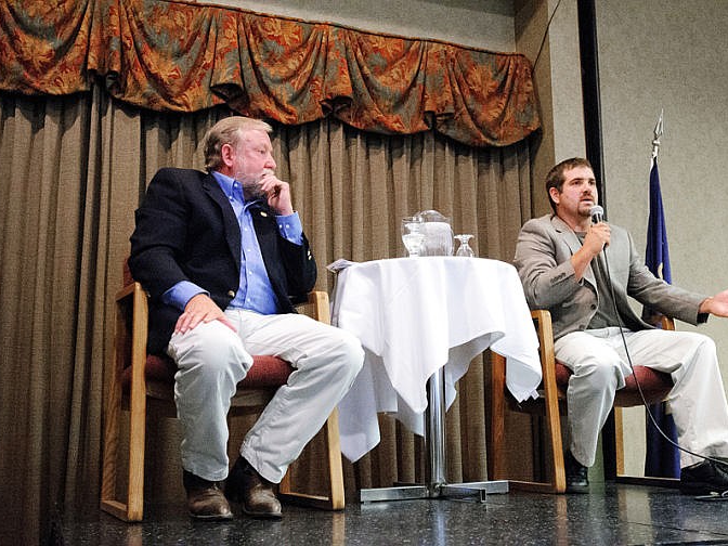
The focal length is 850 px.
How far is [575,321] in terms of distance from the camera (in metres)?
2.86

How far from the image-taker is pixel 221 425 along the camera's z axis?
2024 millimetres

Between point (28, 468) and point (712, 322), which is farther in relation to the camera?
point (712, 322)

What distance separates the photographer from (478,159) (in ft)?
12.5

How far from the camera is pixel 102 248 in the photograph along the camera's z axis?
10.2 ft

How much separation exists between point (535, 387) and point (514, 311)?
0.84 ft

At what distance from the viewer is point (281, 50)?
135 inches

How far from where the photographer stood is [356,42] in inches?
141

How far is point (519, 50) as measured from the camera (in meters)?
3.97

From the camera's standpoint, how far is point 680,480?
8.57ft

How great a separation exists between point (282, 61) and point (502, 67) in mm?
1032

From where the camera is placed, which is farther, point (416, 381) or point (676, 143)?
point (676, 143)

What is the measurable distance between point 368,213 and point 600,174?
1.02 m

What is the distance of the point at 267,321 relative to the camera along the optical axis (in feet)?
7.68

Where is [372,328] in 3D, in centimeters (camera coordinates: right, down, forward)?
(2, 16, 247)

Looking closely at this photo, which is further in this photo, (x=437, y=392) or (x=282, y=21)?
(x=282, y=21)

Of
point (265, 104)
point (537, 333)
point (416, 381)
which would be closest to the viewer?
point (416, 381)

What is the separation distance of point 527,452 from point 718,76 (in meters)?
1.84

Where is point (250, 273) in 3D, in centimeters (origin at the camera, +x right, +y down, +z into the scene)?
(-32, 0, 243)

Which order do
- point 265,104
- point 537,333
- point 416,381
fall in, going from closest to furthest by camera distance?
point 416,381 < point 537,333 < point 265,104

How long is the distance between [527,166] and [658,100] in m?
0.63

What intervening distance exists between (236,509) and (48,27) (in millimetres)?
1911

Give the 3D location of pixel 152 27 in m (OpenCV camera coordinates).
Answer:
(-0.81, -0.94, 3.26)
